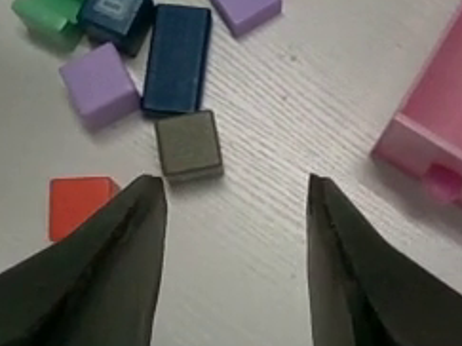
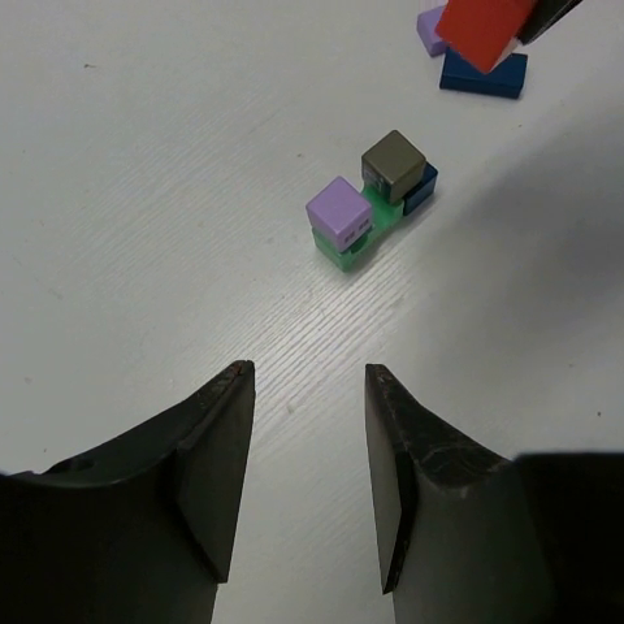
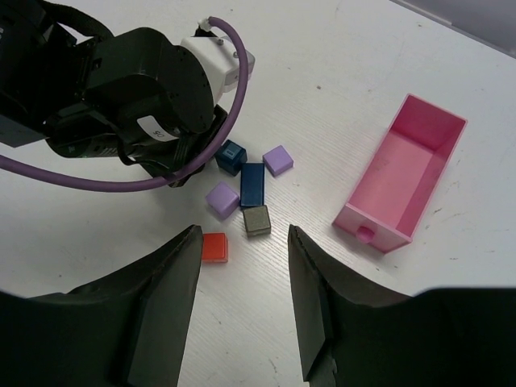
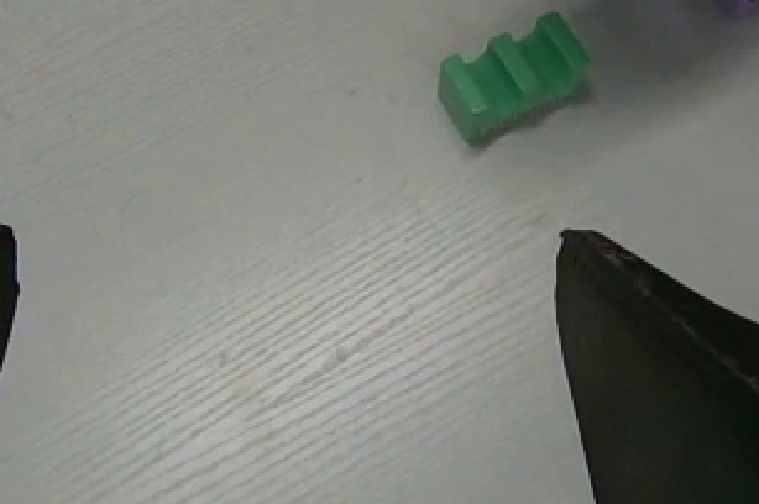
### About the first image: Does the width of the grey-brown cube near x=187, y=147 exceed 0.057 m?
No

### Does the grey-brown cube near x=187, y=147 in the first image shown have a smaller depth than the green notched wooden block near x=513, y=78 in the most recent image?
Yes

